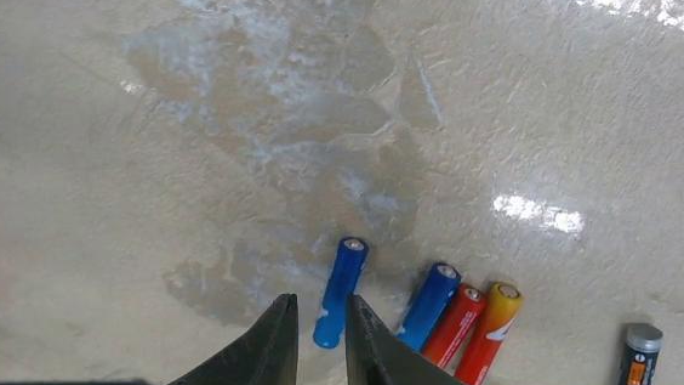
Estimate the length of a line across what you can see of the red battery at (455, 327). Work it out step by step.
Real size ~ 1.0 cm
Edge pixels: (441, 318), (467, 334)
Size in pixels = sqrt((467 - 441)**2 + (334 - 318)**2) = 31 px
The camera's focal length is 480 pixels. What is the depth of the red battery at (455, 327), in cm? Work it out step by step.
Distance = focal length * real size / size in pixels = 480 * 1.0 / 31 = 15.5 cm
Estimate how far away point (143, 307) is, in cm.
19.5
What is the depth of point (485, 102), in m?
0.135
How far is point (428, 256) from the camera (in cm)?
16.1
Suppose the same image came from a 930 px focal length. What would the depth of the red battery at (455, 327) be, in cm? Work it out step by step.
Distance = focal length * real size / size in pixels = 930 * 1.0 / 31 = 30.0 cm
